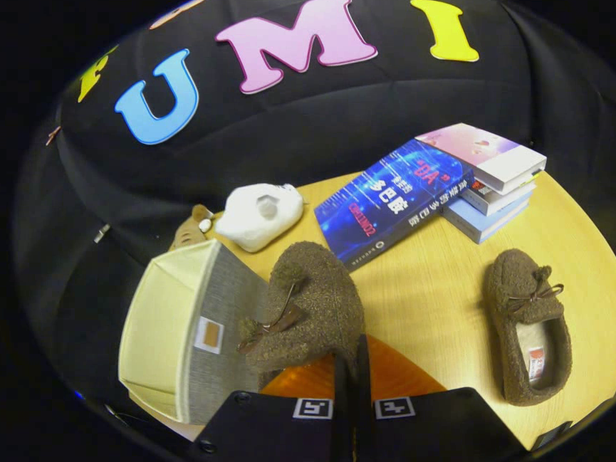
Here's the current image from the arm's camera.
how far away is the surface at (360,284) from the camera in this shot It's about 0.353 meters away.
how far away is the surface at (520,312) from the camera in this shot It's about 0.150 meters away.
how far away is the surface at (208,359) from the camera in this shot It's about 0.194 meters away.
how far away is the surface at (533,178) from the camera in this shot It's about 0.267 meters away.
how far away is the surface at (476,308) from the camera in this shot It's about 0.231 meters away.
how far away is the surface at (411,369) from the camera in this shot It's about 0.081 meters away.
